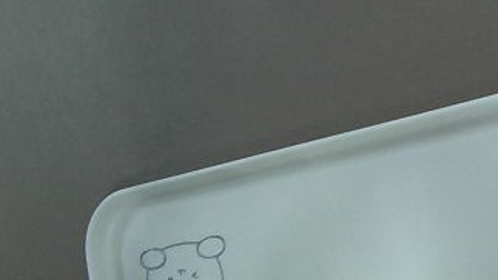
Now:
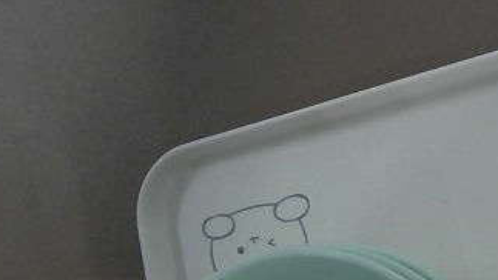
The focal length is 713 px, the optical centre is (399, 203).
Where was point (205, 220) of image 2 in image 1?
[143, 253]
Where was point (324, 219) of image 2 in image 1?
[236, 258]
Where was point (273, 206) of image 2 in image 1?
[196, 245]
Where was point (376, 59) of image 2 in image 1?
[281, 124]
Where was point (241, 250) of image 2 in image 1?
out of view
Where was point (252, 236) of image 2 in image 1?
[179, 268]
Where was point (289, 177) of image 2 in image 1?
[209, 222]
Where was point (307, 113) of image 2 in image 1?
[223, 168]
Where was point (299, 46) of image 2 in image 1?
[219, 109]
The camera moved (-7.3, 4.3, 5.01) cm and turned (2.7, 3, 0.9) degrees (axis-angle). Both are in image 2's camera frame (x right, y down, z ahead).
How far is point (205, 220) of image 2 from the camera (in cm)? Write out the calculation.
In image 1: (143, 253)
Lens distortion: small
With the camera's turn undone = (143, 253) rotated by (-2.7, -3, -0.9) degrees = (100, 293)
Disparity in x = 100 - 205 = -105 px
Pixels from centre = 100 - 399 = -299 px
Depth = (focal length * move right - pixels from centre * move ahead) / disparity = (713 * (-7.3) - (-299) * 5.01) / (-105) = (-5204.9 - (-1497.99)) / (-105) = -3706.91 / (-105) = 35.3 cm
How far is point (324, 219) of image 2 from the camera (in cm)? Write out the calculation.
In image 1: (236, 258)
Lens distortion: small
With the camera's turn undone = (236, 258) rotated by (-2.7, -3, -0.9) degrees = (196, 296)
Disparity in x = 196 - 324 = -128 px
Pixels from centre = 196 - 399 = -203 px
Depth = (focal length * move right - pixels from centre * move ahead) / disparity = (713 * (-7.3) - (-203) * 5.01) / (-128) = (-5204.9 - (-1017.03)) / (-128) = -4187.87 / (-128) = 32.7 cm
